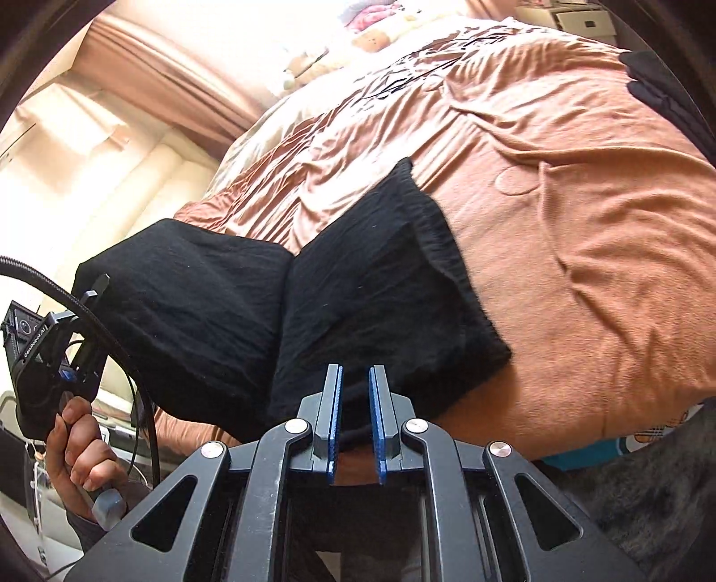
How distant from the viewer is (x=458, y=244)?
0.24 m

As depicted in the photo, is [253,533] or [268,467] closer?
[253,533]

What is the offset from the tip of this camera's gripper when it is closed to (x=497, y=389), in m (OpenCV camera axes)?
(0.100, 0.023, 0.048)

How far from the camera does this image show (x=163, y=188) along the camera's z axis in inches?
44.93

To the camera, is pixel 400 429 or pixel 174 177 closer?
pixel 400 429

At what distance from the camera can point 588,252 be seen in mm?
166

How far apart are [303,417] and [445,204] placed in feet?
0.85

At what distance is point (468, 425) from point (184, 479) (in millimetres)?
185

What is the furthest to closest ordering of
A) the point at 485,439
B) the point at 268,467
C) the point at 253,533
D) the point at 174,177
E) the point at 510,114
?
the point at 174,177, the point at 510,114, the point at 485,439, the point at 268,467, the point at 253,533

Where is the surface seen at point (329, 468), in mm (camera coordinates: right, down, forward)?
(-7, 44, 68)

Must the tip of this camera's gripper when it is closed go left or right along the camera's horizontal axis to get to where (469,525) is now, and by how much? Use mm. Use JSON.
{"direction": "right", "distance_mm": 22}

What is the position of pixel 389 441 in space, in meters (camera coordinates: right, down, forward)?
(0.010, 0.039, 0.074)

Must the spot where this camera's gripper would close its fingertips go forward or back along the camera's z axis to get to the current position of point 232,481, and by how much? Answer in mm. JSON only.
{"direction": "back", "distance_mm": 68}

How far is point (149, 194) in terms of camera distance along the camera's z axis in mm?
1075

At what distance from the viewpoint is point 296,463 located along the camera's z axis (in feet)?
0.22

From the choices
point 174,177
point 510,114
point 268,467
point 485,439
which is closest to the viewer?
point 268,467

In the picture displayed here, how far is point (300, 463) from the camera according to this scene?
0.07 metres

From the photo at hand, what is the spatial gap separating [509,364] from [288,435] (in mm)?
167

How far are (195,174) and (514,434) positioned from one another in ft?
5.70

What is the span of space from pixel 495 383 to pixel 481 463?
0.434ft

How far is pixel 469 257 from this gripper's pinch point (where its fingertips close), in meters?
0.16

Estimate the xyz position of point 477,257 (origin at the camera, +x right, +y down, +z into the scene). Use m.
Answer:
(0.104, -0.039, 0.223)

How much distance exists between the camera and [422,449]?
0.230 ft

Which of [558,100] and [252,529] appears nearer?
[252,529]

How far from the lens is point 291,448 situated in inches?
2.77

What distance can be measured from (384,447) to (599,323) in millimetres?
185

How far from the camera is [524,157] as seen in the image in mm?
227
